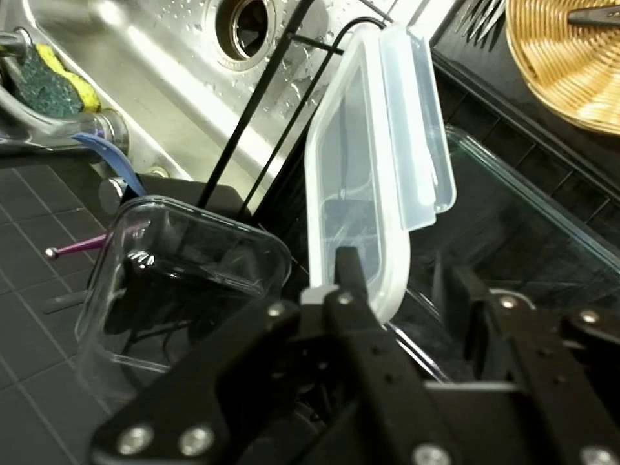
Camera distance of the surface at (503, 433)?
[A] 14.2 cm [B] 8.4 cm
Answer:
[B]
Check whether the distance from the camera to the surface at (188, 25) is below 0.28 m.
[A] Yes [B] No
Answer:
[B]
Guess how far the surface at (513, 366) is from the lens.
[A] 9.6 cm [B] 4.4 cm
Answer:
[A]
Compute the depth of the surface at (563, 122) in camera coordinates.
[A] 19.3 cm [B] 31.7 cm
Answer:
[B]
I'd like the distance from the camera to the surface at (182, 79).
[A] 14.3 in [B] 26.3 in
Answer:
[B]
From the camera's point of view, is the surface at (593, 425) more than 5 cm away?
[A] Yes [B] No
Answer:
[A]
